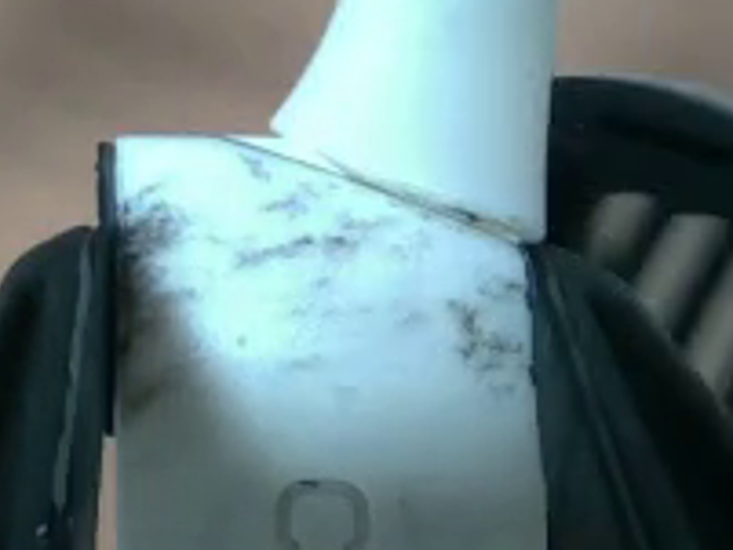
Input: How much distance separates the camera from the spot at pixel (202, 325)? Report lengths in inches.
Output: About 5.0 inches.
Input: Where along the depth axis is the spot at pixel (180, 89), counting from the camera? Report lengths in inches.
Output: Around 23.8 inches.
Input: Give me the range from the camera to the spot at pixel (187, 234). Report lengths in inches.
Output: Maybe 5.1 inches.
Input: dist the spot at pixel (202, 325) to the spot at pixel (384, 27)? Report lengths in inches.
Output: Around 1.5 inches.
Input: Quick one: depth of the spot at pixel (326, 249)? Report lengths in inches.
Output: That's 5.1 inches.
